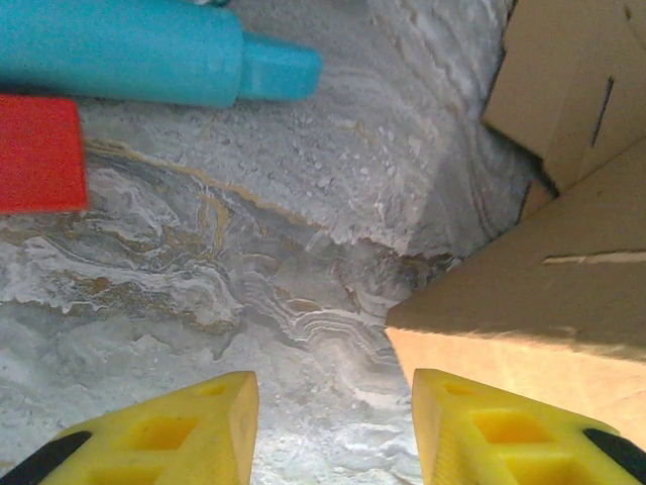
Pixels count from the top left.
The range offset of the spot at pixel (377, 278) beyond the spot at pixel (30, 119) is 9.2 cm.
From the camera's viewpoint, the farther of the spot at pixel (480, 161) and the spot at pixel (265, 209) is the spot at pixel (480, 161).
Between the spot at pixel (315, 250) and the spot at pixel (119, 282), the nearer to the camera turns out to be the spot at pixel (119, 282).
